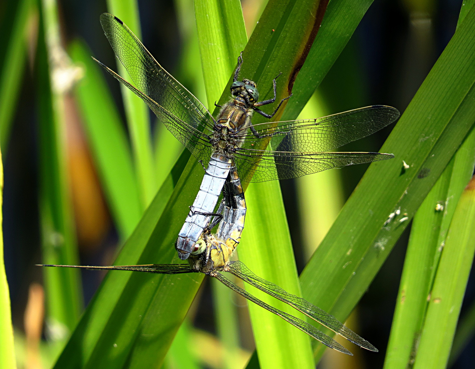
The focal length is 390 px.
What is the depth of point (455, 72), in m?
0.076
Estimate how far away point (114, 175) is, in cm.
14.2
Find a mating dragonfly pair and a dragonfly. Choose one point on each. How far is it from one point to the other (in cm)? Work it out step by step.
Mating dragonfly pair: at (240, 163), depth ≈ 9.8 cm
Dragonfly: at (238, 268), depth ≈ 8.9 cm
Difference in the image plane ≈ 2.5 cm
Depth difference = 9.8 - 8.9 = 0.9 cm
Straight-line distance = √(difference in the image plane² + depth difference²) = √(2.5² + 0.9²) = 2.7 cm
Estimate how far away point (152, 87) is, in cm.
10.1
